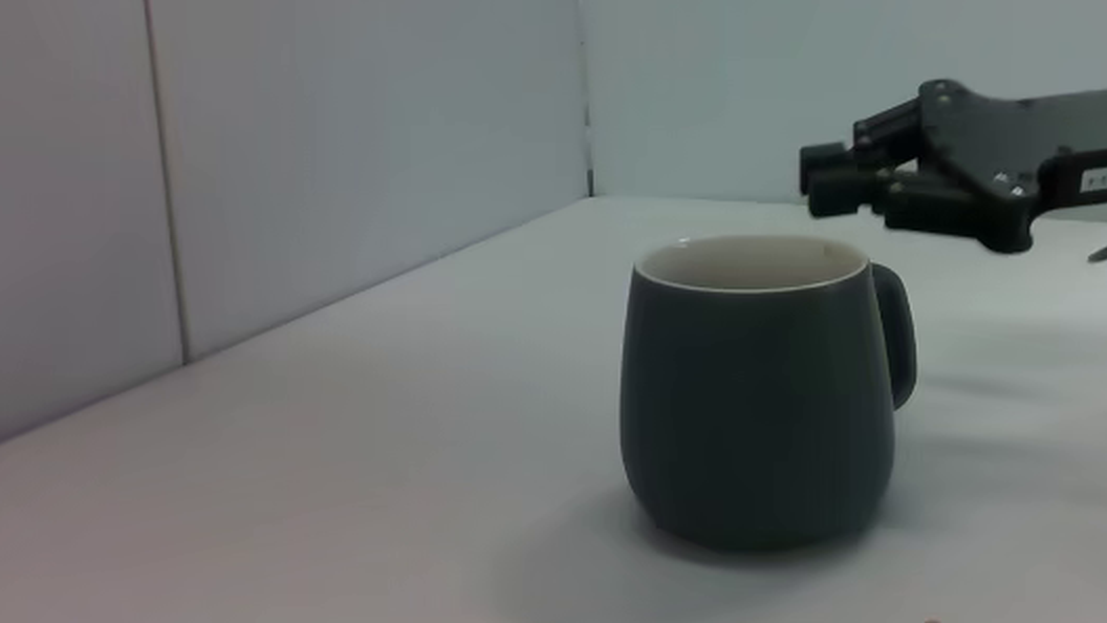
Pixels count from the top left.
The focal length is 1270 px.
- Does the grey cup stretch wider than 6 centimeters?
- Yep.
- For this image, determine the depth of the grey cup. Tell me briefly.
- Approximately 39.8 centimeters.
